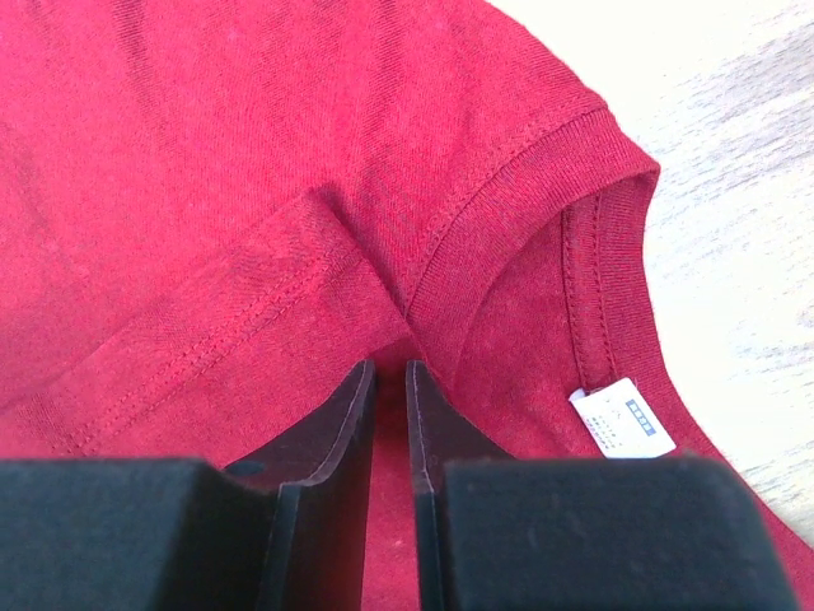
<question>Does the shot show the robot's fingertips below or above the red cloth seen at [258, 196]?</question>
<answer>below</answer>
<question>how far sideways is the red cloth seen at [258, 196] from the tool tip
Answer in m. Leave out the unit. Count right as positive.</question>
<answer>-0.039</answer>
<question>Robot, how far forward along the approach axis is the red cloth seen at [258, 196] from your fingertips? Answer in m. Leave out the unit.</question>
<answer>0.041</answer>
